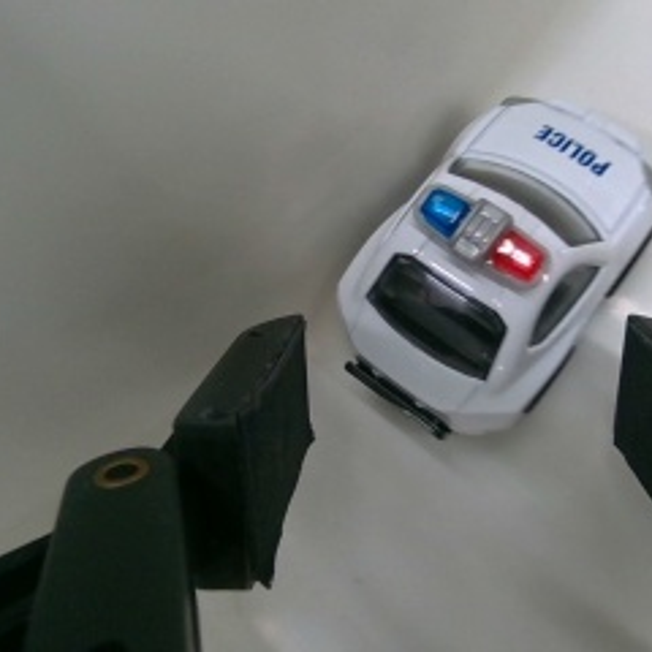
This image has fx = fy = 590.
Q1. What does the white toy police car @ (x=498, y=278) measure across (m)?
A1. 0.037m

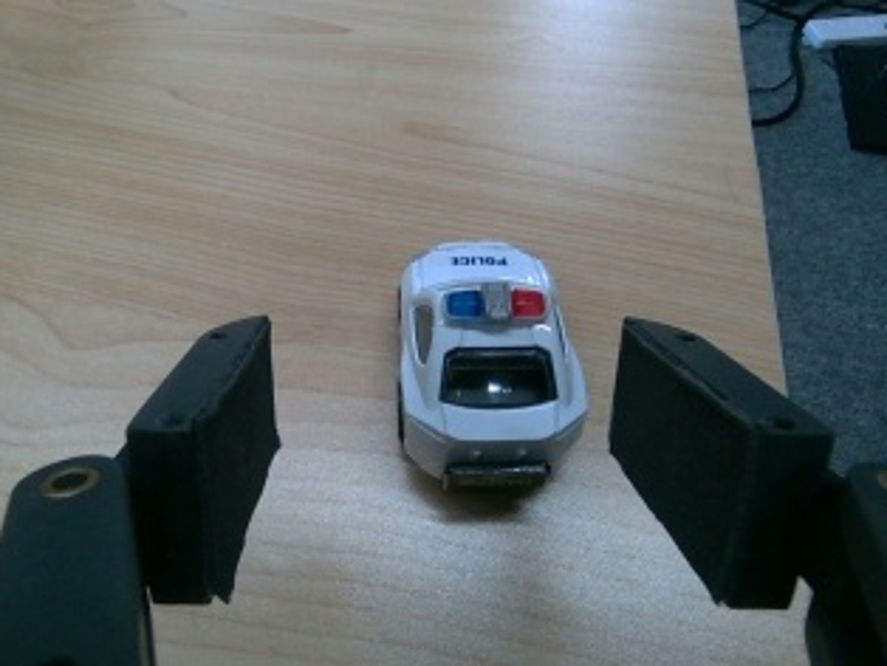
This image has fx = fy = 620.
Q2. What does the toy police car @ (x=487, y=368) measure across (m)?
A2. 0.039m

